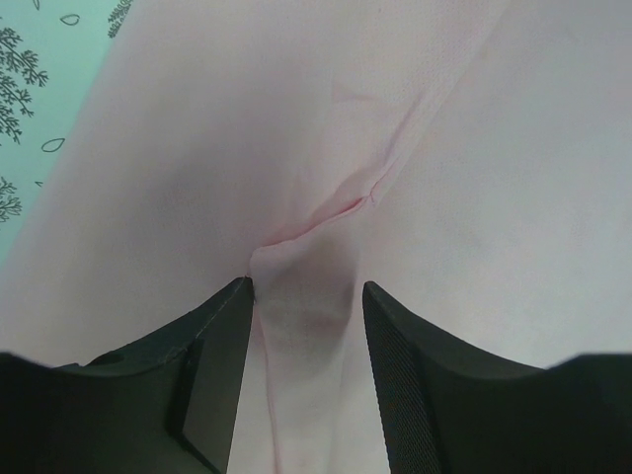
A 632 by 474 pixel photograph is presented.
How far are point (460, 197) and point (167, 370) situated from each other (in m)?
0.136

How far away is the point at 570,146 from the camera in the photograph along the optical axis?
0.526ft

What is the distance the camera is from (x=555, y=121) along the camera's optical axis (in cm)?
15.5

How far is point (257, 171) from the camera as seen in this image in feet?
0.468

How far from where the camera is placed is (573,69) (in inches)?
5.84

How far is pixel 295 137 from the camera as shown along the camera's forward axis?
140 millimetres

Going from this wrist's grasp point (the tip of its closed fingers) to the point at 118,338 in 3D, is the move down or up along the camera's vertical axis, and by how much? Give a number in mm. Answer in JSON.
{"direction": "down", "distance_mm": 22}

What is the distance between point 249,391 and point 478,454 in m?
0.141

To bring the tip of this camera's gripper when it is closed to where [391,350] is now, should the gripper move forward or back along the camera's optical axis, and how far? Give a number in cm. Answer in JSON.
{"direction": "back", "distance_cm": 5.5}

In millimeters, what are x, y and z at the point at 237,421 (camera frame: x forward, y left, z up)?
(185, 34, -87)

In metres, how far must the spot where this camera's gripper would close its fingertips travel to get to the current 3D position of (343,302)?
0.026

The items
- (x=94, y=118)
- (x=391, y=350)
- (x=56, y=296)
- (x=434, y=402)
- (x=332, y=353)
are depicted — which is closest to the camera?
(x=434, y=402)

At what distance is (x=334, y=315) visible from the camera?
16.9 centimetres

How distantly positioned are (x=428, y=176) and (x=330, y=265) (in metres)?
0.053

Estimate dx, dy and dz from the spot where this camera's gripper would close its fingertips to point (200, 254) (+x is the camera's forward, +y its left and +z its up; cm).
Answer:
(0.2, 4.0, 1.3)

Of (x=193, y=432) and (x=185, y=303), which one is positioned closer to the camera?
(x=193, y=432)

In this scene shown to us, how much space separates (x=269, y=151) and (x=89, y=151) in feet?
0.202

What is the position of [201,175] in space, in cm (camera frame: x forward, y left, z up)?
(14.0, 3.8, 2.4)

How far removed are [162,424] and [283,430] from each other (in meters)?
0.141

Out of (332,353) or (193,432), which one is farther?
(332,353)

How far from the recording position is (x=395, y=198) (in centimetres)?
15.6

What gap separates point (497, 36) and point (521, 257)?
9.5 centimetres

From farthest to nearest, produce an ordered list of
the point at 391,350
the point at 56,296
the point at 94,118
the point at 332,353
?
the point at 332,353
the point at 56,296
the point at 94,118
the point at 391,350

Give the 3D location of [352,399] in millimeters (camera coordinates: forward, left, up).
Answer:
(192, -22, -79)

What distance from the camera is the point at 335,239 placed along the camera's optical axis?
0.157m

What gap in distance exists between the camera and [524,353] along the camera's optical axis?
200 mm
